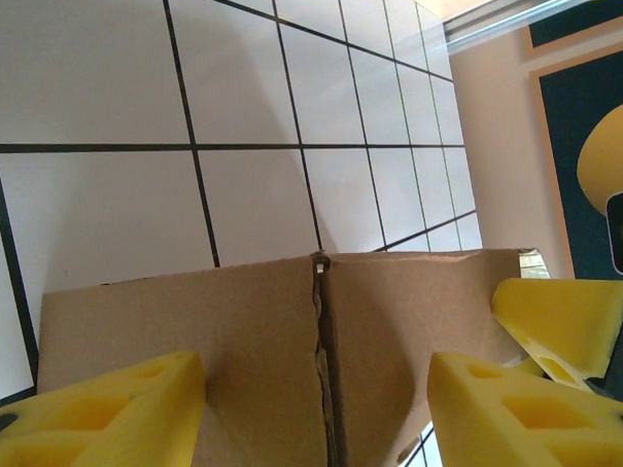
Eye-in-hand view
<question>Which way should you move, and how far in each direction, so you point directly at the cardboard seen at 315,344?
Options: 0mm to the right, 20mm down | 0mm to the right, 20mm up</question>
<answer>0mm to the right, 20mm up</answer>
